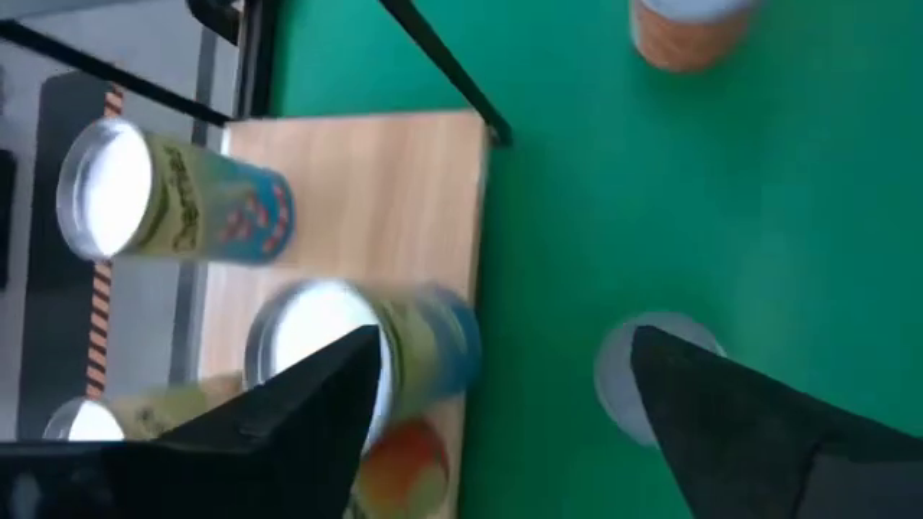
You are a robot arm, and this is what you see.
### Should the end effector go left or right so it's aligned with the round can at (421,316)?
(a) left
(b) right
(a) left

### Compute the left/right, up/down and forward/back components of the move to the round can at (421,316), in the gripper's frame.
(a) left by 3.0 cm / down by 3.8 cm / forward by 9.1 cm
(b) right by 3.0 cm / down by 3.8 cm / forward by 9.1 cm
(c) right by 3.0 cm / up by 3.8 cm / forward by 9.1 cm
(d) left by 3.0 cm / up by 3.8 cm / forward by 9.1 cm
(a) left by 3.0 cm / down by 3.8 cm / forward by 9.1 cm

